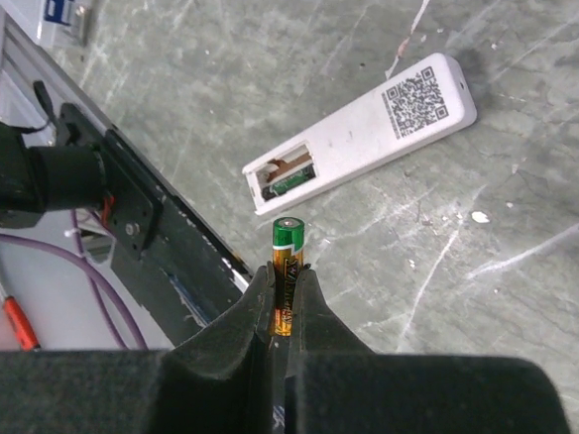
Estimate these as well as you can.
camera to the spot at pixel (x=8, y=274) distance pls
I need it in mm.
Estimated at 698 mm.
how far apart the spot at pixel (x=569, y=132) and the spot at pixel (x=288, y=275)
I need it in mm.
I'd say 143 mm.
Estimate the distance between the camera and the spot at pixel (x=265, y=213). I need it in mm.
Depth: 283 mm.
